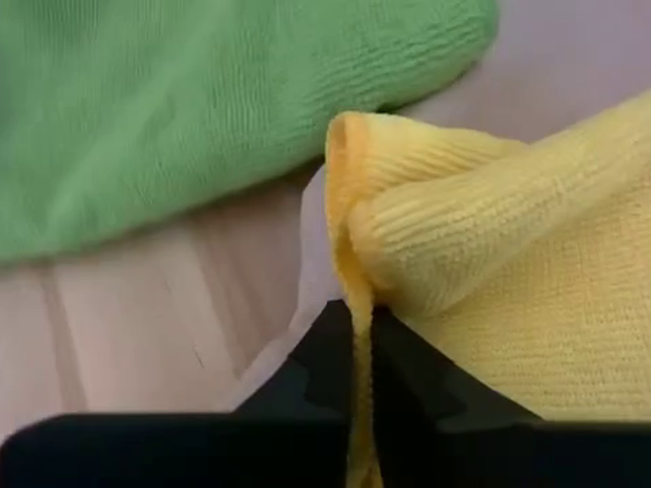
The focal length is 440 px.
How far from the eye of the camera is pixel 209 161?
0.13 meters

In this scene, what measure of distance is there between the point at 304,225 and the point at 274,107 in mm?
37

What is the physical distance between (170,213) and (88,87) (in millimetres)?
56

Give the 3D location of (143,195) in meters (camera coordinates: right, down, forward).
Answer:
(-0.056, -0.015, 0.132)

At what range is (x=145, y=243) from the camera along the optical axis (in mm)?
145

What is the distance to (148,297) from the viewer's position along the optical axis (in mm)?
140

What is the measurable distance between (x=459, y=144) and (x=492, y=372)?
60mm

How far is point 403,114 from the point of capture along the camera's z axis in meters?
0.14

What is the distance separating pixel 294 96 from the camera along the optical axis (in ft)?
0.42

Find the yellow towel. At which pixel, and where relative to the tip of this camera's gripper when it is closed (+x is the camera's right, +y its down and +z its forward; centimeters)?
(532,258), offset (4.8, -1.5, 1.1)

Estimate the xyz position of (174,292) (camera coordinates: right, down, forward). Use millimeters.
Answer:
(-49, 15, 139)

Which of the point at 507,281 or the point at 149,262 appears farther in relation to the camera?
the point at 149,262

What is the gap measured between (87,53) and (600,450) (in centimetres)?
17.8

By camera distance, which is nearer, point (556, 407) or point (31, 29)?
point (556, 407)

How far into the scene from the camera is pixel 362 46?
130 mm

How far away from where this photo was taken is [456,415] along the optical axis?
58mm

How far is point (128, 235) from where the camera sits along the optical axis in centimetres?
14.7
